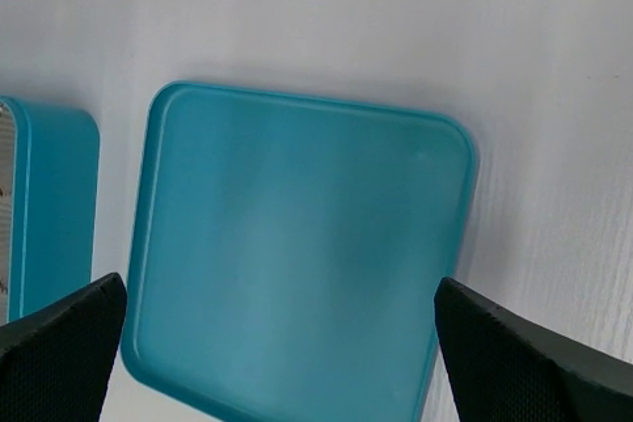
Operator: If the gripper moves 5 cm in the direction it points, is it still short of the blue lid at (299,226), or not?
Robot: yes
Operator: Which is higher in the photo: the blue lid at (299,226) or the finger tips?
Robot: the blue lid at (299,226)
